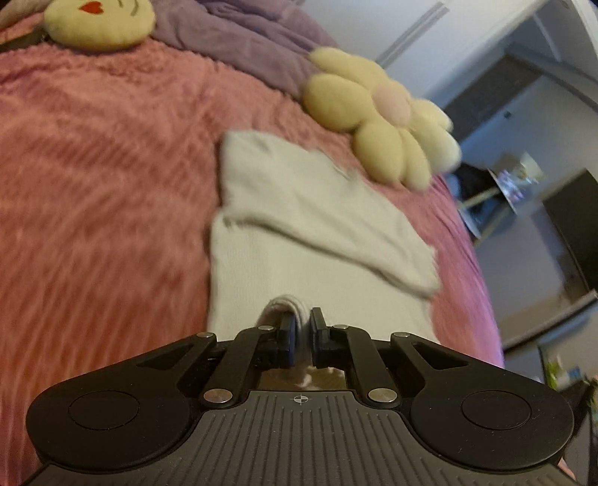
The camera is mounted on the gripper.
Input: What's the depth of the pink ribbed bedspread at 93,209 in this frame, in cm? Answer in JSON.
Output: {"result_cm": 20.7}
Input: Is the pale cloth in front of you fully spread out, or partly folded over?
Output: Partly folded over
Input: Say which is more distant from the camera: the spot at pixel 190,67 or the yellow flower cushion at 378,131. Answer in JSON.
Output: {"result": "yellow flower cushion at 378,131"}
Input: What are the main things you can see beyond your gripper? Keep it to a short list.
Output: Bed with pink cover, pale cloth, flower cushion, round face cushion, purple bedding
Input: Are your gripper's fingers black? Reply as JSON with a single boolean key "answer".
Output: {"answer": true}
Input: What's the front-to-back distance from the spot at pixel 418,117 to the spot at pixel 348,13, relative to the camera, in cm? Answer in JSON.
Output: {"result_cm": 70.0}
